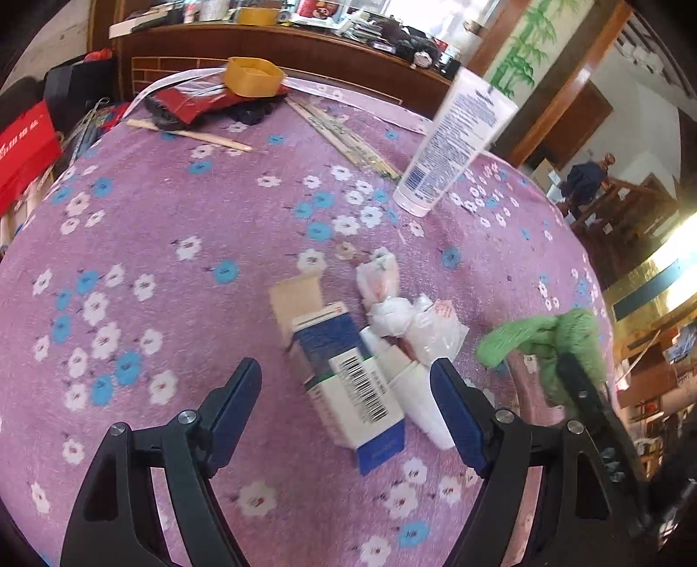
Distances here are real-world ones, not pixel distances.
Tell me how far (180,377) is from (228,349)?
37mm

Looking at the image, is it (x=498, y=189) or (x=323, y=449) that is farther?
(x=498, y=189)

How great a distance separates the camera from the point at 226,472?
0.116 m

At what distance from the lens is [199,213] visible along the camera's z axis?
0.191 m

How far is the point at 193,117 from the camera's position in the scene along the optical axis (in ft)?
0.648

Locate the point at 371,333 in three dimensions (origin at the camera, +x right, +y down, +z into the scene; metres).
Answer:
(0.017, 0.028, 0.177)

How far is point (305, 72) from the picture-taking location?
493 mm

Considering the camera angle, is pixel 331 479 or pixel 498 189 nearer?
pixel 331 479

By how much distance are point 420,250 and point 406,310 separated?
4.09 inches

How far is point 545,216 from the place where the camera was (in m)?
0.431

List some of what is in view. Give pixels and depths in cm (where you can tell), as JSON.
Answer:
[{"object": "purple flowered tablecloth", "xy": [174, 244], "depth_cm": 17.2}, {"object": "red packet", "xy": [187, 103], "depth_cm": 19.4}, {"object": "red bag", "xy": [22, 148]}, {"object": "tall white lotion tube", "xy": [453, 140], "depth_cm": 20.1}, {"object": "yellow bowl", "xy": [253, 76], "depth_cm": 21.6}]

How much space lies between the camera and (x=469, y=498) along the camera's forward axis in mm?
144

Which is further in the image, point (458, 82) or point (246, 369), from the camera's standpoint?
point (458, 82)

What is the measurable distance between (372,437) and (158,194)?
0.250 m

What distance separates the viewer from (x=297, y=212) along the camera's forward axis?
22.3 centimetres

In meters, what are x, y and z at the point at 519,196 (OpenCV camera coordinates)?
(0.351, -0.191, 0.435)

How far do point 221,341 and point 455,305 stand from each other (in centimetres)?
19.4

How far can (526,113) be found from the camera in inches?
21.57
